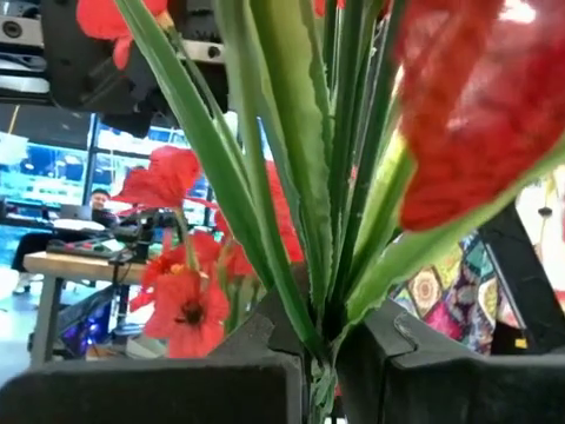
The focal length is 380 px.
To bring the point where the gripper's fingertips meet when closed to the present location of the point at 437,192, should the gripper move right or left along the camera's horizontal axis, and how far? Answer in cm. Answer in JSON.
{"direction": "right", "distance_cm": 2.0}

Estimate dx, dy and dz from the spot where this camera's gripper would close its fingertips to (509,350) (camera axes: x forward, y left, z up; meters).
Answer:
(1.985, -1.253, -0.751)

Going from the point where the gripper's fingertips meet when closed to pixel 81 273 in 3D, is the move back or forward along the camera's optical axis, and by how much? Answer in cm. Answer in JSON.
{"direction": "forward", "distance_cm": 137.4}

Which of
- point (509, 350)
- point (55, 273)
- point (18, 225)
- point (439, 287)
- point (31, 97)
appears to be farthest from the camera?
point (18, 225)

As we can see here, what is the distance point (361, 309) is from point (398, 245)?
0.016 m

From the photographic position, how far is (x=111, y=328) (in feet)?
7.186

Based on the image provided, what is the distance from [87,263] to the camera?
149.2 centimetres

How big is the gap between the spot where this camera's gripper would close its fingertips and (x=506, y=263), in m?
0.351

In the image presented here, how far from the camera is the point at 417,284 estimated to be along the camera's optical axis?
2962 mm

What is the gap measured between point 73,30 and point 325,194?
0.142 metres

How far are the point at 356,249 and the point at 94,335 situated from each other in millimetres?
2227

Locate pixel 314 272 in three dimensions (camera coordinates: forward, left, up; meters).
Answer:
(0.086, -0.007, -0.014)

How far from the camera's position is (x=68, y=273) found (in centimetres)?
149.7

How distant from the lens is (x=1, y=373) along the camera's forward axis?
7.165 feet

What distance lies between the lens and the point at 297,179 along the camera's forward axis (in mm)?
80

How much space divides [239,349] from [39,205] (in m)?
3.837

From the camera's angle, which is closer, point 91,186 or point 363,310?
point 363,310

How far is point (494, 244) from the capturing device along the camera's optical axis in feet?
1.264

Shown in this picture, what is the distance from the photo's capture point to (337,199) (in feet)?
0.266

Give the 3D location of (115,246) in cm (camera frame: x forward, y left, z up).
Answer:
(170.5, 74.6, -15.6)

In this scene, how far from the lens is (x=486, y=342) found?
7.254 ft

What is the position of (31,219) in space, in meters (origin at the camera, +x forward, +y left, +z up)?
(3.253, 2.156, -0.066)

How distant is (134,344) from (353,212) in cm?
204.9

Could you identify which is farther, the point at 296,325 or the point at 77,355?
the point at 77,355

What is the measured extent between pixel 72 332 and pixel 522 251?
1867 millimetres

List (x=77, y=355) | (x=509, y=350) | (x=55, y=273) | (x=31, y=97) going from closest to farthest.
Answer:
(x=31, y=97), (x=55, y=273), (x=77, y=355), (x=509, y=350)

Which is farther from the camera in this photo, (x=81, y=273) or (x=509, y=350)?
(x=509, y=350)
